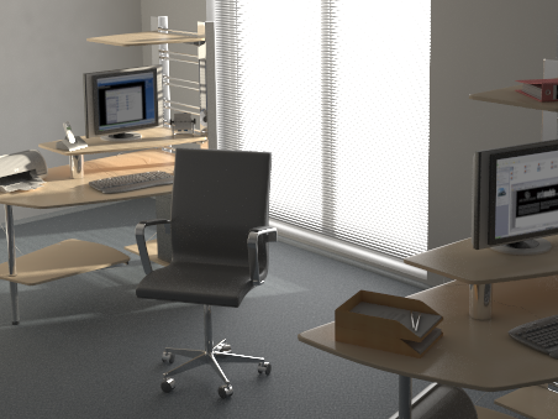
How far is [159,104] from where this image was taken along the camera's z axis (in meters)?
6.45

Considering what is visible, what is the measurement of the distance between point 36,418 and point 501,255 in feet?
7.08

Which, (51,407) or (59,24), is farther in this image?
(59,24)

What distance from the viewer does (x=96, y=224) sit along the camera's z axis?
781 centimetres

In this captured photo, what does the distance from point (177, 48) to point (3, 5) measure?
4.30 feet

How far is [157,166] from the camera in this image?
252 inches

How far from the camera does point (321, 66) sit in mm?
6928

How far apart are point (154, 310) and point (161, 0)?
2751 millimetres

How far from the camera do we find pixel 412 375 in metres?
3.67

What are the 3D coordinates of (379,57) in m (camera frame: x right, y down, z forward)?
(0.59, -0.90, 6.55)

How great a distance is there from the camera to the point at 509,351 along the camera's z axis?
3.84m

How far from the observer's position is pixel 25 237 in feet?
24.6

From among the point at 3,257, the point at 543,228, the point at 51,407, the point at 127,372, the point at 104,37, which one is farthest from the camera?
the point at 3,257

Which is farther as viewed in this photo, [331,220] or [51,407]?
[331,220]

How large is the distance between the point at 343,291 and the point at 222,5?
235 cm

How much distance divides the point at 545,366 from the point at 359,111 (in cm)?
341

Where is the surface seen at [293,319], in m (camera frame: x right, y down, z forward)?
(0.07, 0.59, 6.08)

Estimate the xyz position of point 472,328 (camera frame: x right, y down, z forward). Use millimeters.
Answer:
(676, 413, 4040)

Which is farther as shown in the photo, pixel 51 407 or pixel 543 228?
pixel 51 407

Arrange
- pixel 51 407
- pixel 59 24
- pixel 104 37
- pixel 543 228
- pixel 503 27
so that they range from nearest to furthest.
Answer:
pixel 543 228 < pixel 51 407 < pixel 503 27 < pixel 104 37 < pixel 59 24

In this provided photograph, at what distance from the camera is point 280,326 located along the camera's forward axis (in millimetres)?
5984

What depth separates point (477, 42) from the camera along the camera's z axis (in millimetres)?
5929

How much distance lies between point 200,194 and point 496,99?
5.51ft
